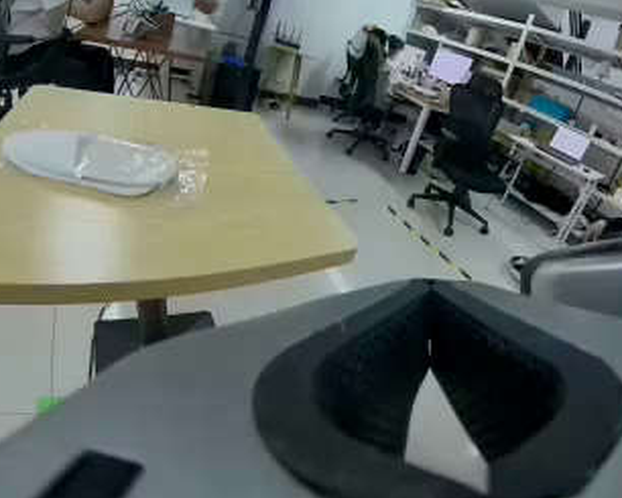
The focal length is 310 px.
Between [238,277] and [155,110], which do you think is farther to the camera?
[155,110]

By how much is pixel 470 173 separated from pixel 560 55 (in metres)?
2.242

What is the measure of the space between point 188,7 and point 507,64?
3.180 metres

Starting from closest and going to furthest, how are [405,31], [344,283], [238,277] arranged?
1. [238,277]
2. [344,283]
3. [405,31]

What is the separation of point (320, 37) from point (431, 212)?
2.516 metres

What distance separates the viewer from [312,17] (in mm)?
2905

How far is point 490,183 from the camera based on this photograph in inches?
72.40

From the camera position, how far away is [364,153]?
2.859m

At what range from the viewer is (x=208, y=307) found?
51.33 inches

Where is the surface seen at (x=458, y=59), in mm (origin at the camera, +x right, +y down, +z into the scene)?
(1476, -1959, 2537)

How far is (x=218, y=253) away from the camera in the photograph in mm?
437

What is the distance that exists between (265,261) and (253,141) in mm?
406

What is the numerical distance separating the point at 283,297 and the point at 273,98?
8.879 ft

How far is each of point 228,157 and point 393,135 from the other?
2872mm

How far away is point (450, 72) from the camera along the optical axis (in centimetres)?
265.0

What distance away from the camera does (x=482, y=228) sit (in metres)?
2.127

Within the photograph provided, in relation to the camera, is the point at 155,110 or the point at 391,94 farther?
the point at 391,94

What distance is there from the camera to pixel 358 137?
9.696 feet

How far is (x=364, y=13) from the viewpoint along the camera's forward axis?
307.0cm

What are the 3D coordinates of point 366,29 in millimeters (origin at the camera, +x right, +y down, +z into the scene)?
(371, -1854, 2169)

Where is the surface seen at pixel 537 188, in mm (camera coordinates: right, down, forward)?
(2235, -486, 2494)

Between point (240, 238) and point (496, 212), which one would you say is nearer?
point (240, 238)

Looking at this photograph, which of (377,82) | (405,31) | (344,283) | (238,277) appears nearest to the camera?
(238,277)
